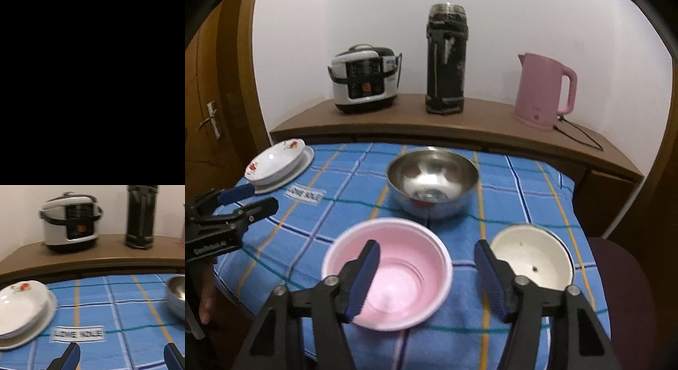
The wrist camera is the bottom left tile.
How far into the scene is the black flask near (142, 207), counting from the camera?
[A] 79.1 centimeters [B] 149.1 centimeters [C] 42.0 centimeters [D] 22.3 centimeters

C

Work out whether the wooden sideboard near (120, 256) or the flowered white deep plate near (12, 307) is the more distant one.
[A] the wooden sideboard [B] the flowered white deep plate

A

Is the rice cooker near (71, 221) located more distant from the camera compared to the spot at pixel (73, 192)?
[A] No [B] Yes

A

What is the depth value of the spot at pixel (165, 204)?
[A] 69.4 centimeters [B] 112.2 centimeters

A

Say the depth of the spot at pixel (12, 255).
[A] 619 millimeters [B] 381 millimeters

A

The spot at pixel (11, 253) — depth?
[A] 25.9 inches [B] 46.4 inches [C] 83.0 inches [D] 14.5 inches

A

